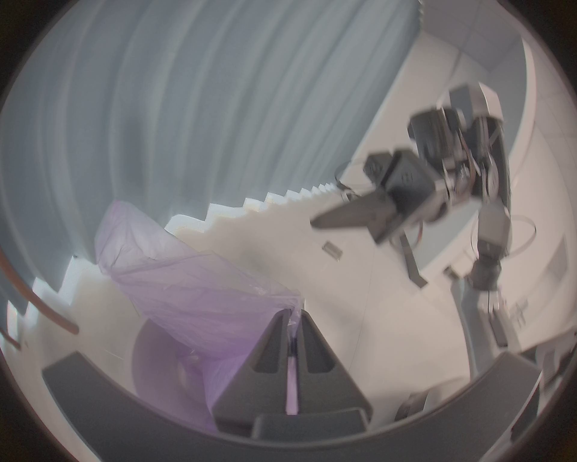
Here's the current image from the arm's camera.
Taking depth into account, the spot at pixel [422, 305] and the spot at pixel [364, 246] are 57 cm apart.
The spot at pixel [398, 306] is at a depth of 67 cm.
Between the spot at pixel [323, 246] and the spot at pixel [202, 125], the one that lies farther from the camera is the spot at pixel [323, 246].
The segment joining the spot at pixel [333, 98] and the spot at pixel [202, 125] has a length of 72 cm.
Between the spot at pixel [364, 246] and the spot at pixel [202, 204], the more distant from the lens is the spot at pixel [364, 246].
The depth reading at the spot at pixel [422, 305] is 75 cm.
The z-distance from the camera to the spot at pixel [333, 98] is 67 cm.
